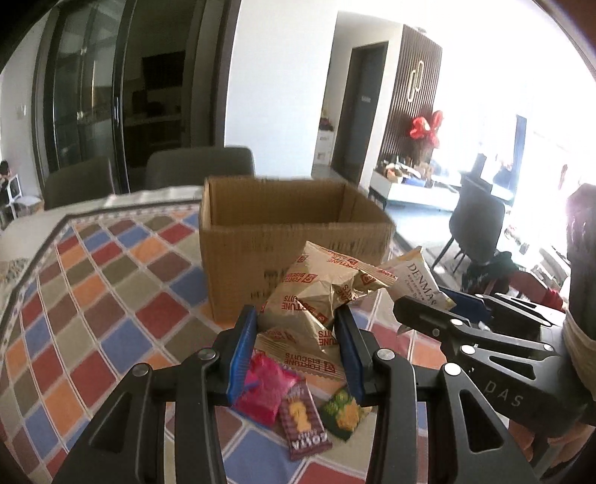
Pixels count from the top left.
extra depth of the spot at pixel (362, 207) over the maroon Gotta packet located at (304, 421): 156 mm
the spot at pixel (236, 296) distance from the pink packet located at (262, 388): 113 mm
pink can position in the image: not visible
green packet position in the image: (343, 410)
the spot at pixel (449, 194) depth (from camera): 2596 mm
